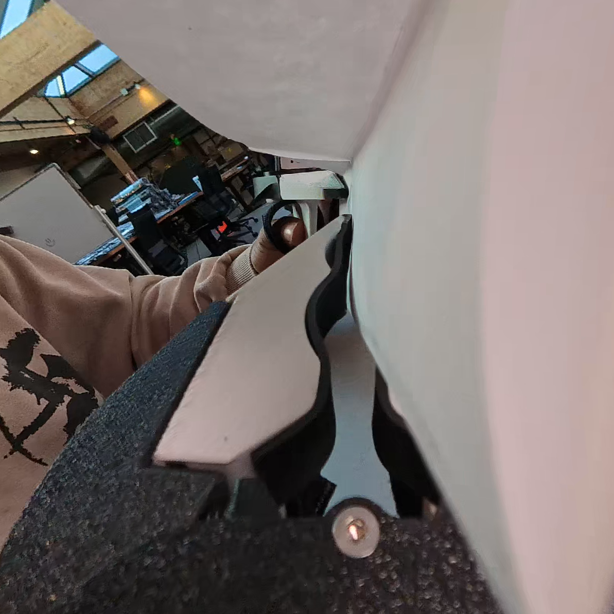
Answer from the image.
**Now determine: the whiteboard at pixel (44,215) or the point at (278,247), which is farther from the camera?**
Comparing how far the whiteboard at pixel (44,215) and the point at (278,247) are from the camera, the farther is the whiteboard at pixel (44,215).

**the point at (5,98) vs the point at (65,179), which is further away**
As for the point at (5,98) and the point at (65,179), the farther away is the point at (5,98).

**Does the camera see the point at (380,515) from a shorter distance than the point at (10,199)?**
yes

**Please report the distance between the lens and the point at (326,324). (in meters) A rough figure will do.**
From where the picture was taken, the point at (326,324) is about 0.1 m away.

